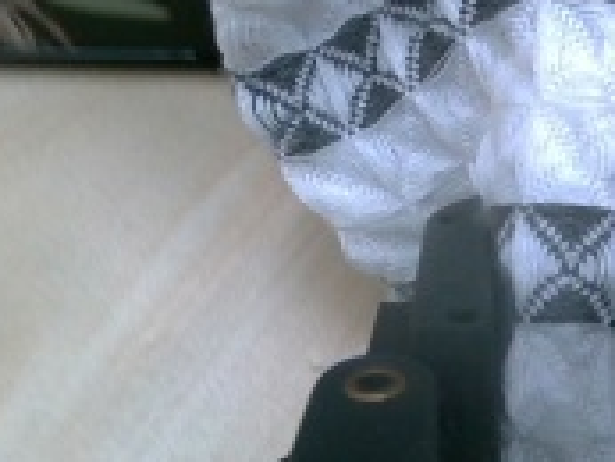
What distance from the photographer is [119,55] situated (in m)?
0.149

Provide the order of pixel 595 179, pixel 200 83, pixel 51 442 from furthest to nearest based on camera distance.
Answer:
pixel 200 83 → pixel 51 442 → pixel 595 179

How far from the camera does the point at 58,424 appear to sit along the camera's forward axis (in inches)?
5.20

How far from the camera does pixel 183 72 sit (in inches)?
6.13

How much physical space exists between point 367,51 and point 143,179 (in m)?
0.067

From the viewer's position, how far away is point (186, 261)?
0.141 m

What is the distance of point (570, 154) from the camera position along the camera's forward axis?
3.07 inches

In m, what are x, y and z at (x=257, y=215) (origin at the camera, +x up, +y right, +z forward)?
(0.003, -0.008, 0.144)

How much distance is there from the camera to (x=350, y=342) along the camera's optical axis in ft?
0.442

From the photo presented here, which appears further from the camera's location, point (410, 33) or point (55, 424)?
point (55, 424)

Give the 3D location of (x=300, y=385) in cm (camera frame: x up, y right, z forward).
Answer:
(-2.6, -0.1, 13.2)

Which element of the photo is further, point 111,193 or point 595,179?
point 111,193

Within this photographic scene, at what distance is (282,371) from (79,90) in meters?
0.066

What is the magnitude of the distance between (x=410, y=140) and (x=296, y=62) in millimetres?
17

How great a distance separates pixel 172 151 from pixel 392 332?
0.078 metres

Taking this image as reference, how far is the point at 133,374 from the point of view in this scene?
13.4 cm

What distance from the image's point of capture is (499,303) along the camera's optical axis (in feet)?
0.259

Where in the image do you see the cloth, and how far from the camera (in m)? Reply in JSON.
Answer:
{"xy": [524, 55], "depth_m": 0.082}
